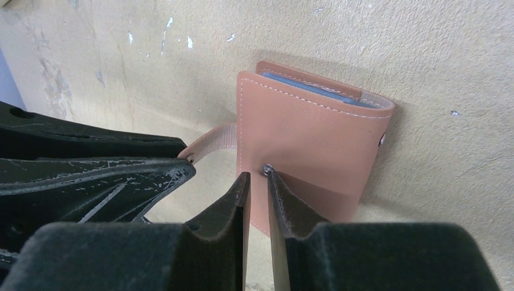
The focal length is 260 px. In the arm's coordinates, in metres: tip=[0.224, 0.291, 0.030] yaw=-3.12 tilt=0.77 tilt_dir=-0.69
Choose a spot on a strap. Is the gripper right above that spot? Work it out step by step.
Strap: pixel (218, 139)
Spot straight below the gripper: (265, 172)
Offset right in the image: about -0.035 m
Offset up in the image: about 0.013 m
Image right, in the arm's axes = (cos(yaw), sin(yaw)) = (cos(-3.12), sin(-3.12)) = (-1.000, -0.022)
Image up, in the arm's axes = (-sin(yaw), cos(yaw)) = (0.022, -1.000)
Move = offset right * image right + offset up * image up = -0.035 * (-1.000, -0.022) + 0.013 * (0.022, -1.000) = (0.035, -0.012) m
New position = tip + move = (0.224, 0.291) + (0.035, -0.012) = (0.259, 0.279) m
Distance to move = sqrt(0.035^2 + (-0.012)^2) = 0.037 m
Lined up (within 0.02 m)? 0.037 >= 0.02, so no
